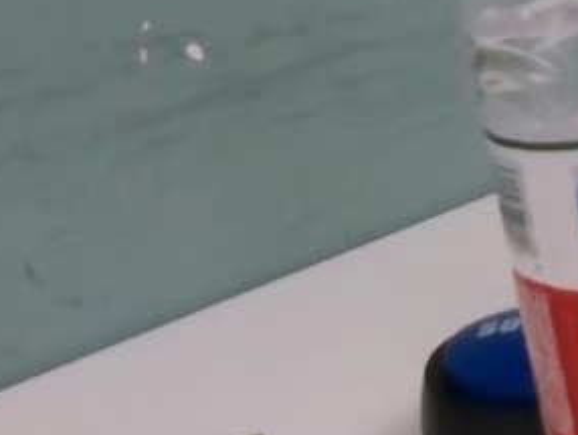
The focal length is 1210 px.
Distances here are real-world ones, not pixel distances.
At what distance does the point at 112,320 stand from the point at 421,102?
20.4 cm

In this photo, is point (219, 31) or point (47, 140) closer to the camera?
point (47, 140)

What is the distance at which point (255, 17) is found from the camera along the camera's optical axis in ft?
1.94

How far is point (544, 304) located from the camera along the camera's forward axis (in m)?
0.30

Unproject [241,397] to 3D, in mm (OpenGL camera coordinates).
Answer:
(-19, -73, -492)

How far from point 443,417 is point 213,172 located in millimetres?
239

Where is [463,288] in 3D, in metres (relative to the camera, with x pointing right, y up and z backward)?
(0.079, -0.032, -0.557)

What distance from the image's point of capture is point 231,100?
1.938 ft

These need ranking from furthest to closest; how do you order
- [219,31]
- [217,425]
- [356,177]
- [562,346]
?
[356,177]
[219,31]
[217,425]
[562,346]

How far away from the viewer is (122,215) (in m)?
0.57

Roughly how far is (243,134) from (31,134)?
0.11 metres

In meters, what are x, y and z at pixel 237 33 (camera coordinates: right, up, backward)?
(-0.025, 0.089, -0.587)

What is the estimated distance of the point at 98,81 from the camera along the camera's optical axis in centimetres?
55.4

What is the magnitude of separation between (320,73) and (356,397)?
0.20m

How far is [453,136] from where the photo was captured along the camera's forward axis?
0.67 metres

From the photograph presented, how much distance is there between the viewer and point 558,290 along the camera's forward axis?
0.973 feet

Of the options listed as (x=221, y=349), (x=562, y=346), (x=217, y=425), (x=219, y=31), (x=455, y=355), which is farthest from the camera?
(x=219, y=31)

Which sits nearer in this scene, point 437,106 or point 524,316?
point 524,316

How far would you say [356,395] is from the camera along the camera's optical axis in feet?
1.55

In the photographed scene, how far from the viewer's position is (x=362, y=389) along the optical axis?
47.6cm

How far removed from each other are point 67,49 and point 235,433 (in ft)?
0.64

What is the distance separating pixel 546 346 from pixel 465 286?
0.25 metres

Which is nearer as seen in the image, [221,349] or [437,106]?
[221,349]
